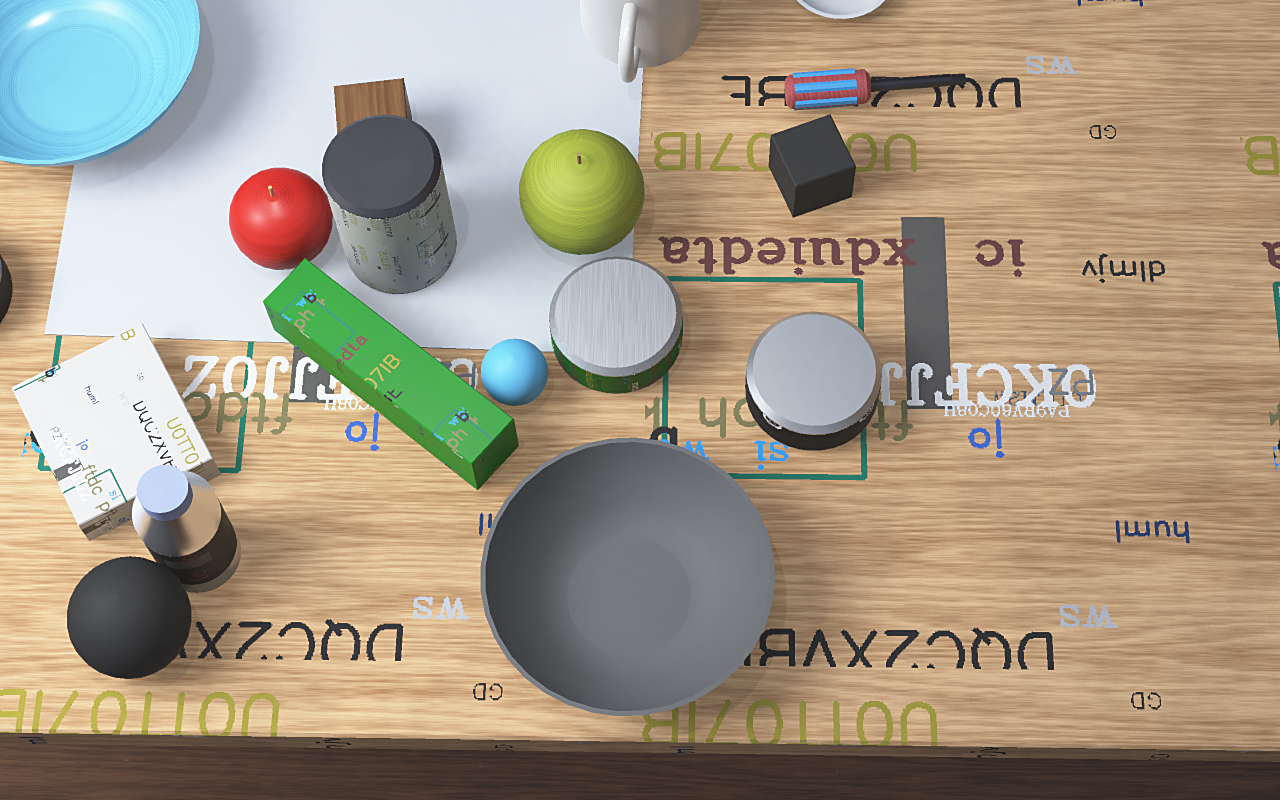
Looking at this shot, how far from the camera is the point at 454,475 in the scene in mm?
1394

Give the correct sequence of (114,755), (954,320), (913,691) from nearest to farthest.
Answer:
(913,691), (954,320), (114,755)

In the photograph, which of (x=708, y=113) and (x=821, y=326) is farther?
(x=708, y=113)

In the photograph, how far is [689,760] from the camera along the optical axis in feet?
6.391

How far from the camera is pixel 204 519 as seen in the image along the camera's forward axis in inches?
51.03

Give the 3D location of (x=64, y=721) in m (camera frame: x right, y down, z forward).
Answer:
(-0.348, 0.194, 1.333)

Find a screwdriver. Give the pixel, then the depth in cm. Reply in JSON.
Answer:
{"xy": [852, 87], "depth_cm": 147.8}

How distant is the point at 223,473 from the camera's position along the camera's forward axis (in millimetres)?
1398

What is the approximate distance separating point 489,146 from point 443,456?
235 mm

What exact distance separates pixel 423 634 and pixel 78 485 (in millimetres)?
234

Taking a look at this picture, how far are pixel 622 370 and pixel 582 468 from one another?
0.070m

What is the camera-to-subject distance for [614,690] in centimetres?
131.6

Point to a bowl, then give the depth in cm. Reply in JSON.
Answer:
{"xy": [627, 576], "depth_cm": 136.0}

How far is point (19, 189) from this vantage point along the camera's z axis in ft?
4.874

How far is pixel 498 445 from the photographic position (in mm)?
1366

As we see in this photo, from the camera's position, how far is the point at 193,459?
1.371 m

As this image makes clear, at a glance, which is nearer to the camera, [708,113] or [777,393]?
[777,393]

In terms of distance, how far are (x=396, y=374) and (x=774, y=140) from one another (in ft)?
0.959

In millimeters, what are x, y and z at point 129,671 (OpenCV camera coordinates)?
(-301, 160, 1301)
